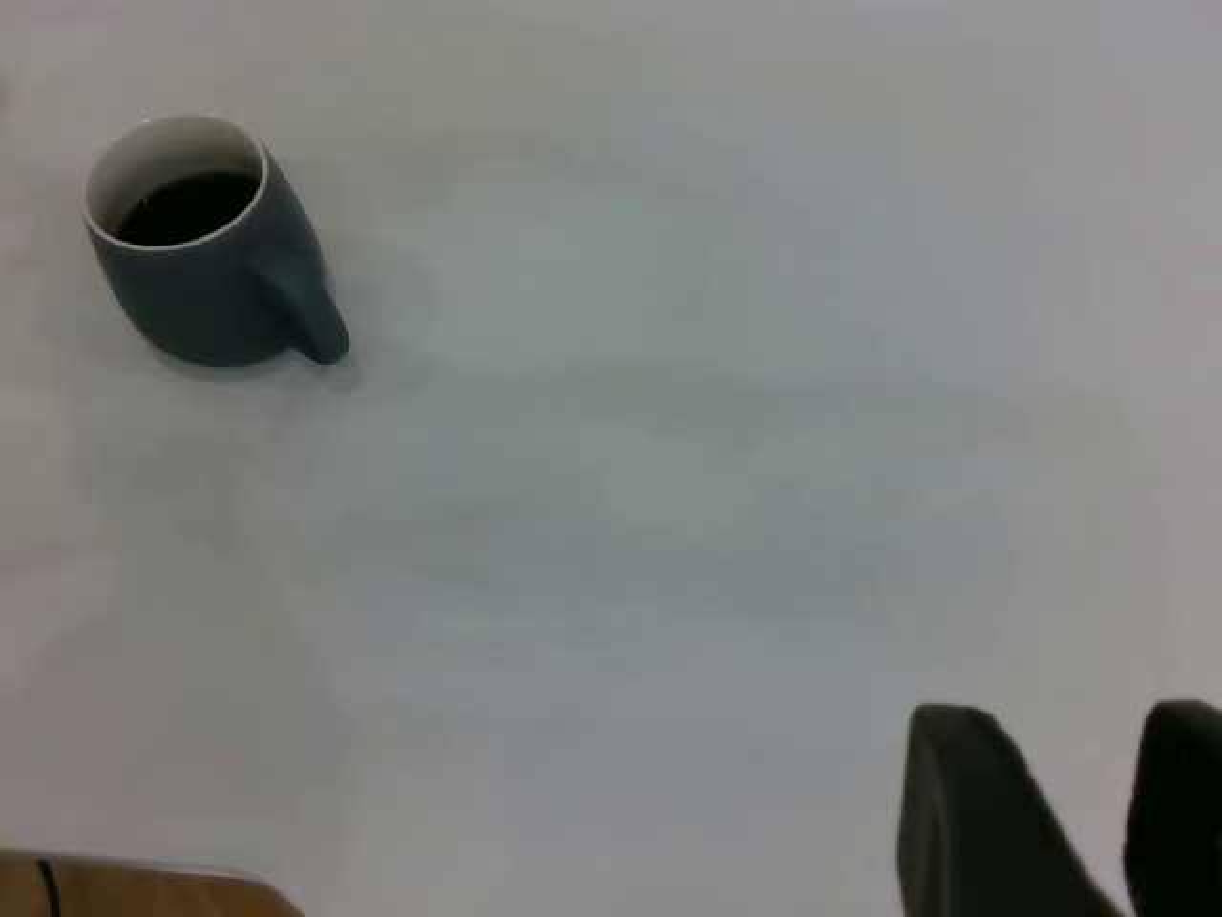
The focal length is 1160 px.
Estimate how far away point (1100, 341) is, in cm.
59.7
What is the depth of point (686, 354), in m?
0.590
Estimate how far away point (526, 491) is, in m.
0.548
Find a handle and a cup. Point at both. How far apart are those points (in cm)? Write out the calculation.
Handle: at (298, 295), depth: about 54.0 cm
Cup: at (226, 297), depth: about 53.8 cm
Difference in the image plane: about 3.3 cm
Depth difference = 54.0 - 53.8 = 0.2 cm
Straight-line distance = sqrt(difference in the image plane^2 + depth difference^2) = sqrt(3.3^2 + 0.2^2) = 3.3 cm
